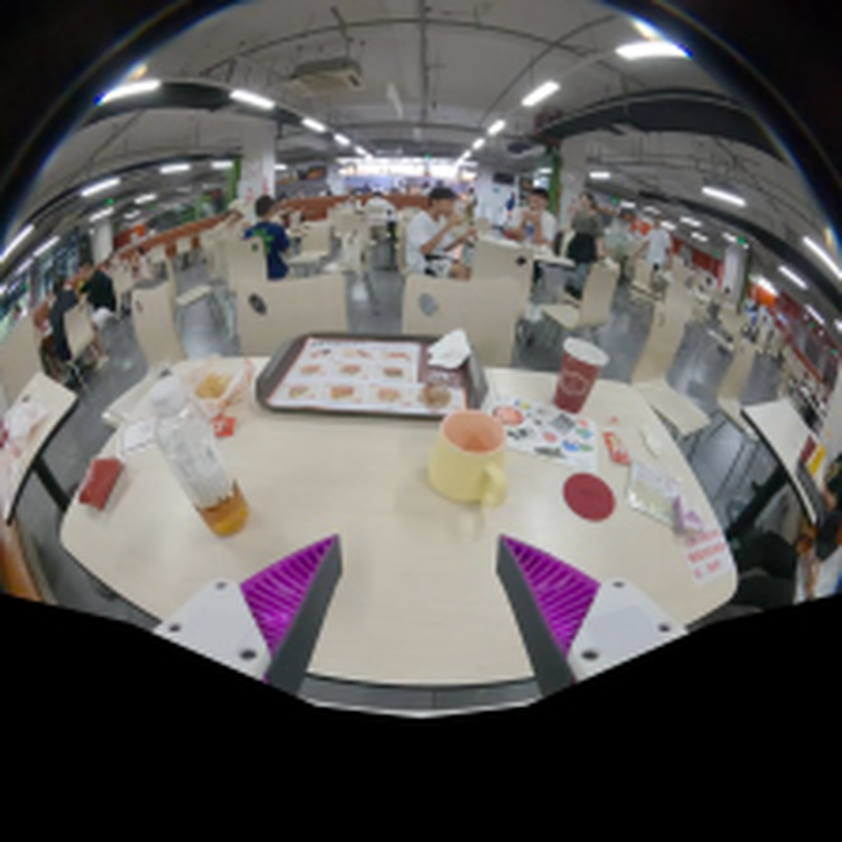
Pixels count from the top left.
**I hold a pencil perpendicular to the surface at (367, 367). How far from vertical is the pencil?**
1 deg

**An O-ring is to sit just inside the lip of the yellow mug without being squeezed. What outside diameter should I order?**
8.0 cm

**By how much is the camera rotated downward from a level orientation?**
40 deg

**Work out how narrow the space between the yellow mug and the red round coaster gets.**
11.4 cm

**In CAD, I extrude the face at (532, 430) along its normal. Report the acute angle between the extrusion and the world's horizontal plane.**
89 deg

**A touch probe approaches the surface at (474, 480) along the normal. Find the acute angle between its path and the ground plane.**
5 deg

